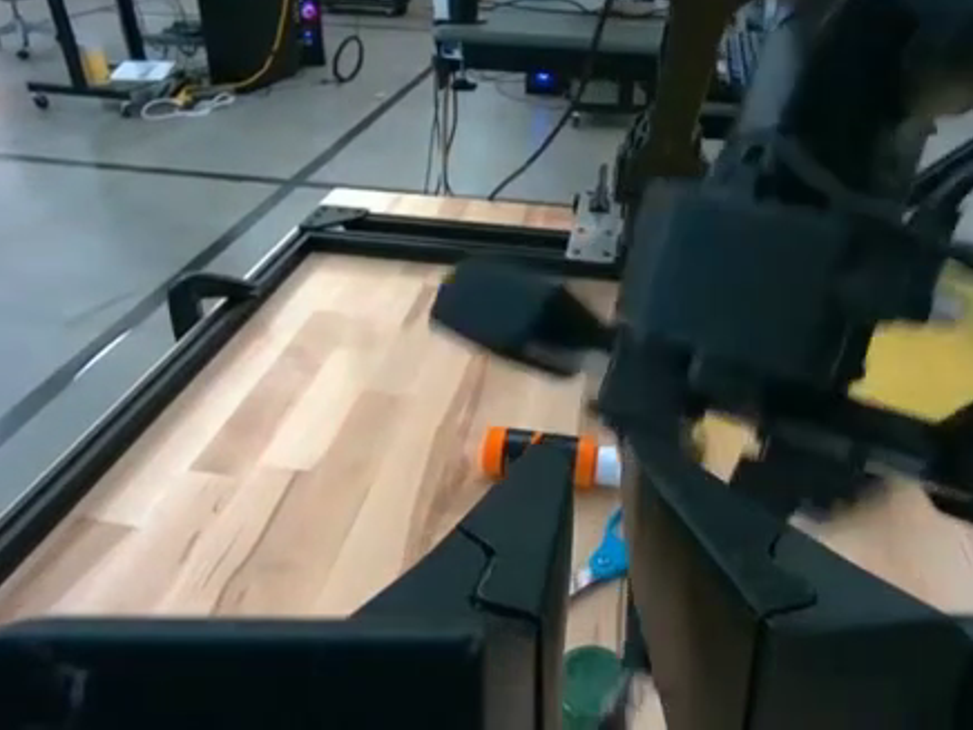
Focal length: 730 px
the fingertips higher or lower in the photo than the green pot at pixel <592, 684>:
higher
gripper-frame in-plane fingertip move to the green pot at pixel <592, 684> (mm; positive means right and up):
(12, -166)
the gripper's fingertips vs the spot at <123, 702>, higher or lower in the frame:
higher
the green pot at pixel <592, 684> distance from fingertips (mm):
204
